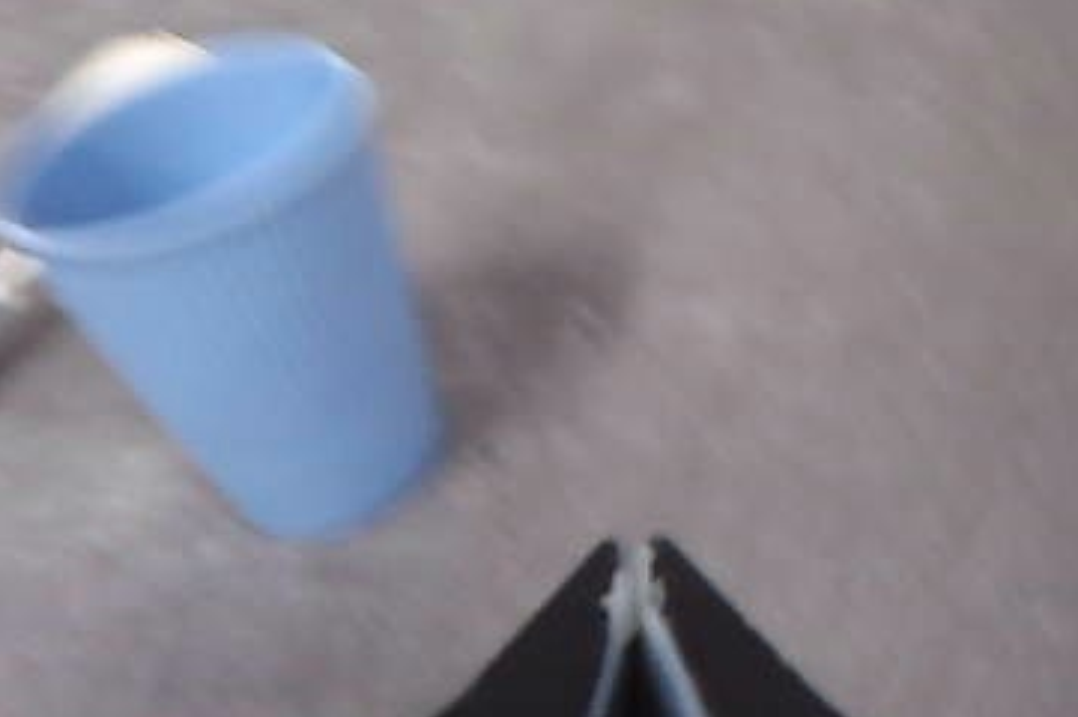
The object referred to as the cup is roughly 11.3 cm long.
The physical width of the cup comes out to 6.9 cm.
